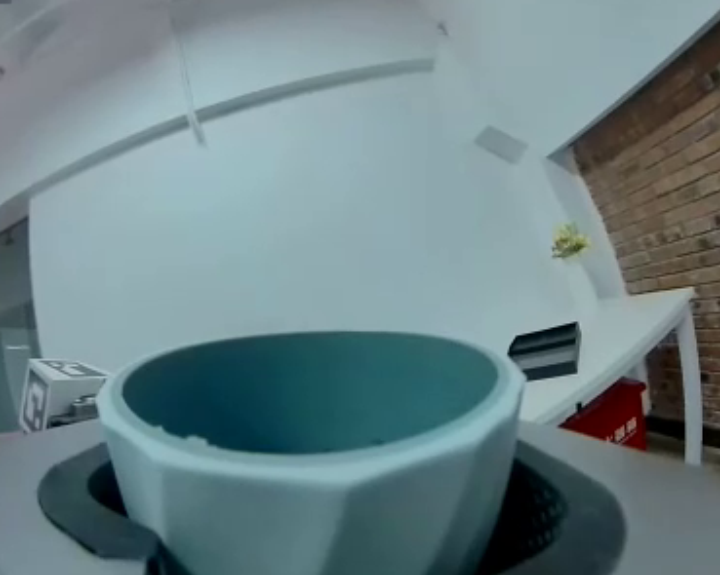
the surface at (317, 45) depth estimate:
116cm
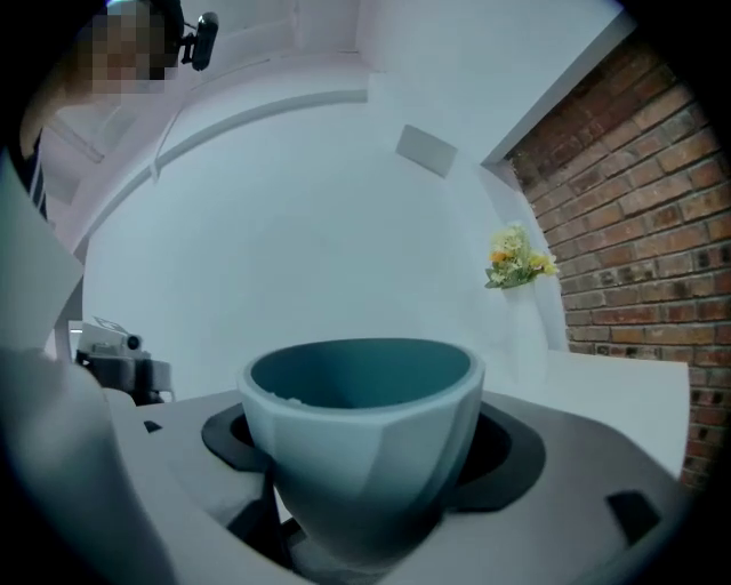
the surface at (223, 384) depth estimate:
42cm
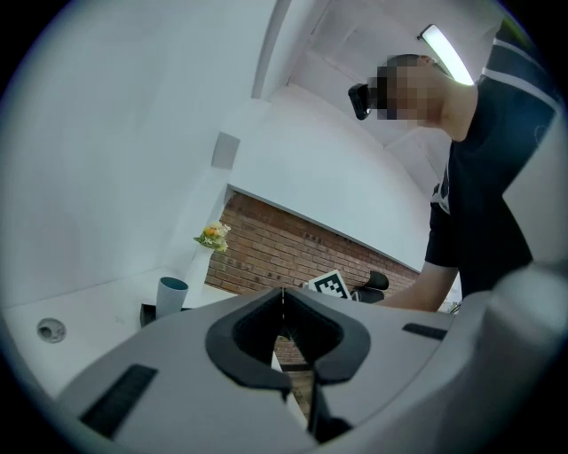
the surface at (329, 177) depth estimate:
115cm
